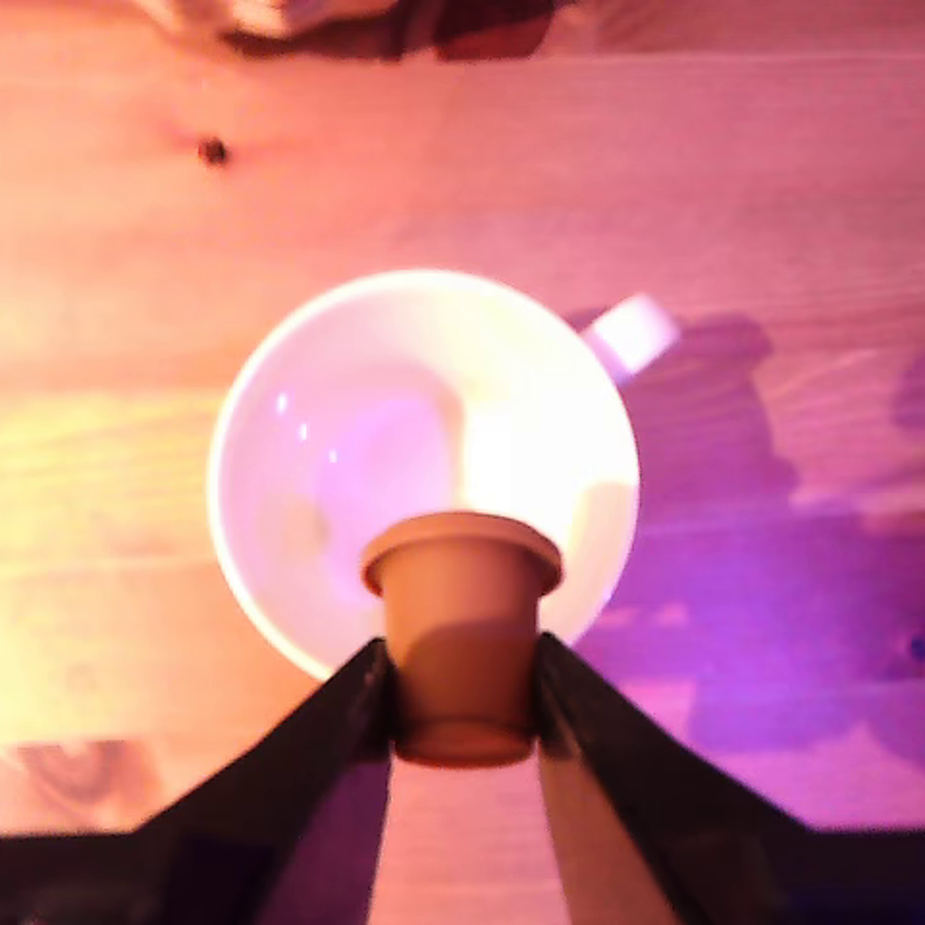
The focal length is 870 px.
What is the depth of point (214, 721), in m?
0.236
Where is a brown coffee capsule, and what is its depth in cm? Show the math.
Location: (459, 636)
Edges: (461, 511), (461, 766)
Apparent size = 766 - 511 = 255 px
Physical size ~ 3.3 cm
Distance = focal length * physical size / apparent size = 870 * 3.3 / 255 = 11.3 cm
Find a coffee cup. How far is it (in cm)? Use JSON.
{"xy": [380, 463], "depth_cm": 23.9}
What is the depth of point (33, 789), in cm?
23.4
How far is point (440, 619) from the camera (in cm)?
11.5
